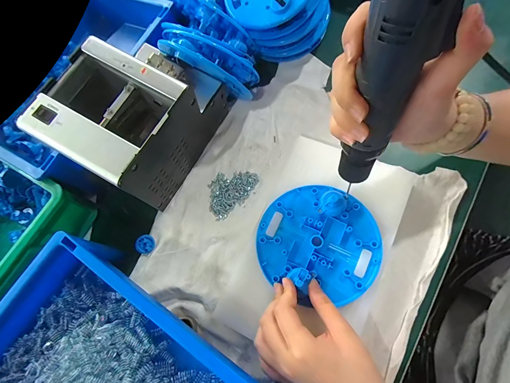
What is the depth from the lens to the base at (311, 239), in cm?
31.1
